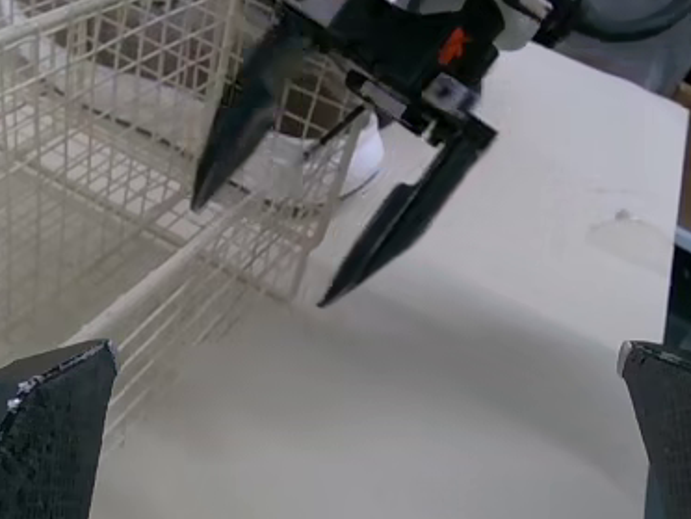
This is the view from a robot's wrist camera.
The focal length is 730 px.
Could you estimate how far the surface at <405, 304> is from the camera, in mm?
The depth is 383 millimeters.
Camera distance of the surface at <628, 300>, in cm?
About 45.1 centimeters from the camera.
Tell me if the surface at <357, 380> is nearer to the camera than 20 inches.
yes
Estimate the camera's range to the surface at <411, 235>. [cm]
Depth: 25.8 centimeters.
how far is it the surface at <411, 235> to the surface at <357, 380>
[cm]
10.0 centimeters
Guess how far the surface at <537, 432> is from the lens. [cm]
It's roughly 34.4 centimeters from the lens.
